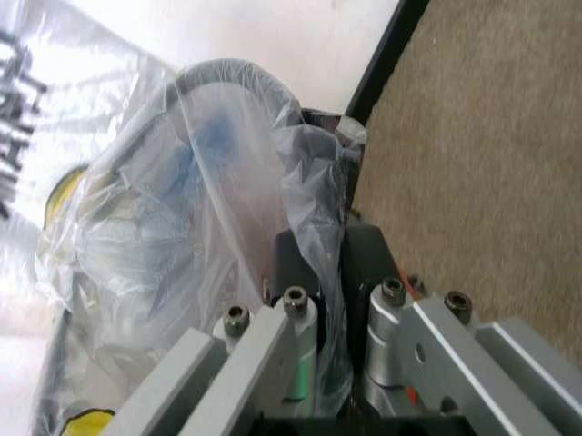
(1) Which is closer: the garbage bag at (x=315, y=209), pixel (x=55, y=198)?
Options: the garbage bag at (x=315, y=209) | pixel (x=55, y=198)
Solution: the garbage bag at (x=315, y=209)
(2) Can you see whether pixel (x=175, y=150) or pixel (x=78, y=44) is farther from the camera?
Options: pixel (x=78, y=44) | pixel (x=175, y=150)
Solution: pixel (x=78, y=44)
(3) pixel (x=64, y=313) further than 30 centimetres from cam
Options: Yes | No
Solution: No
